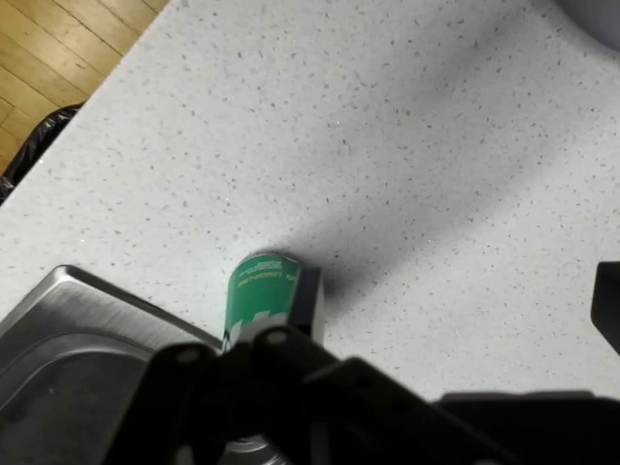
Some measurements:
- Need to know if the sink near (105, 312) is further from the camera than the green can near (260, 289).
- yes
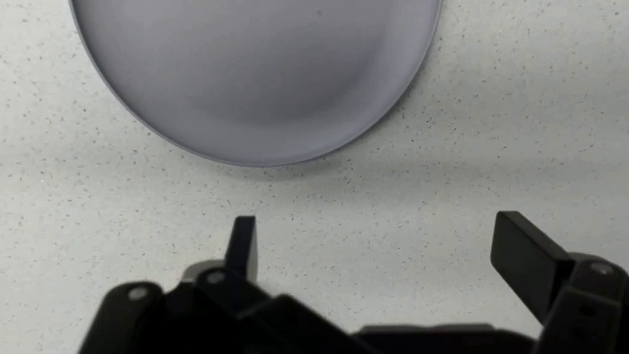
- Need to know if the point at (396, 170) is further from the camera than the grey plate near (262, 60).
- yes
